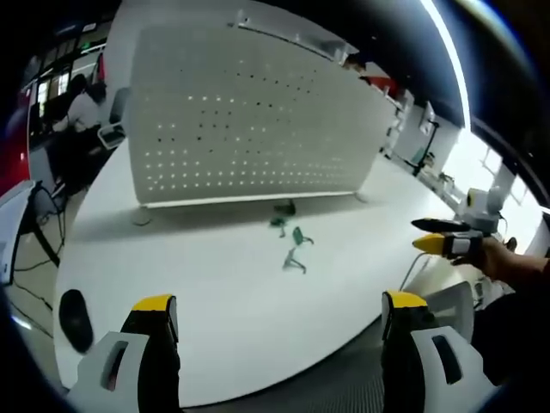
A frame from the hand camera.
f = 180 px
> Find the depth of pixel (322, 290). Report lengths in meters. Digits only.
0.30
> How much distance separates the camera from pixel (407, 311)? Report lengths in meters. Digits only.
0.07
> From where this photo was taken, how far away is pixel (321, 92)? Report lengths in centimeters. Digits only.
34
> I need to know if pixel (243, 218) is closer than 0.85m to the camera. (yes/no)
Yes
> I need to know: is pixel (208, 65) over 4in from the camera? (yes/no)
Yes
